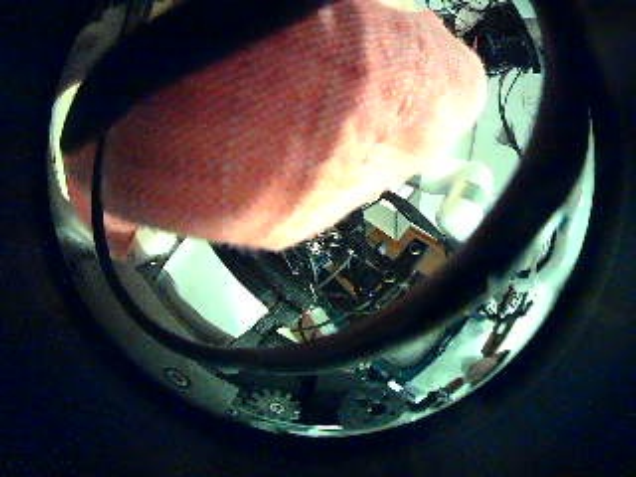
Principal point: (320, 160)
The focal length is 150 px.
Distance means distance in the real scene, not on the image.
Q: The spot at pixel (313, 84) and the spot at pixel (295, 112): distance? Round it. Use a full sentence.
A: The 3D distance between the spot at pixel (313, 84) and the spot at pixel (295, 112) comes to 1 centimeter.
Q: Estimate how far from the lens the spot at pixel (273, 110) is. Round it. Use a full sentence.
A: The distance between the lens and the spot at pixel (273, 110) is 4 centimeters.
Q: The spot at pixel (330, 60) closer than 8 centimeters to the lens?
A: yes
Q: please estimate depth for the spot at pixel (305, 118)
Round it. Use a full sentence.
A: The distance from the camera to the spot at pixel (305, 118) is 4 centimeters.
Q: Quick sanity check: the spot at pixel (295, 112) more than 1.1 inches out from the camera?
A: yes
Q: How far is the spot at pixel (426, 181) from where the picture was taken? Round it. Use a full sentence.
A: From the viewpoint of this photo, the spot at pixel (426, 181) is 31 centimeters away.
